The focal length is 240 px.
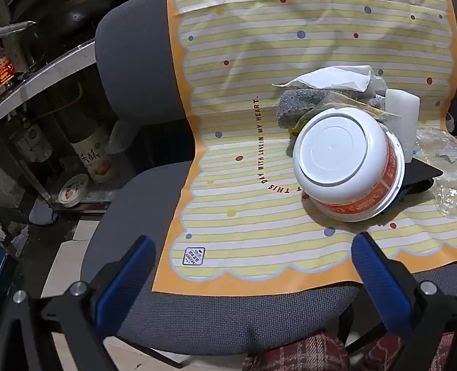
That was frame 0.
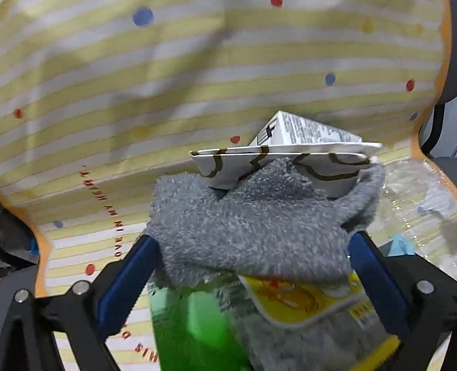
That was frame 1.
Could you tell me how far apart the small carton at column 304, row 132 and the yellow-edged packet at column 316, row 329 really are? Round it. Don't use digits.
fifteen centimetres
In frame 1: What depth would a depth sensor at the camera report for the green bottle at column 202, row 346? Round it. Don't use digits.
twelve centimetres
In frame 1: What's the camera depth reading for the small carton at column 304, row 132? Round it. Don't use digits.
nineteen centimetres
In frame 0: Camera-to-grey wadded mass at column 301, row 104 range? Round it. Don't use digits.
thirty-three centimetres
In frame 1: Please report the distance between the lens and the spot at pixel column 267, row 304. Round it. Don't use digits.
eleven centimetres
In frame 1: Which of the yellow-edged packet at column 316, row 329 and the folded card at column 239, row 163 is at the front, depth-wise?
the yellow-edged packet
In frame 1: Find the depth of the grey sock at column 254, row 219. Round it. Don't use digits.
thirteen centimetres
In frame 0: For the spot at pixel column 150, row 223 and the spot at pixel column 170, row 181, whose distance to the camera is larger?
the spot at pixel column 170, row 181
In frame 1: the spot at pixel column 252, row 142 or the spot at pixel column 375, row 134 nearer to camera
the spot at pixel column 252, row 142
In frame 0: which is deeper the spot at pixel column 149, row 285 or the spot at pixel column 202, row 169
the spot at pixel column 202, row 169
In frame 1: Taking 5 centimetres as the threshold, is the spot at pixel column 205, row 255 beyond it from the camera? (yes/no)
yes
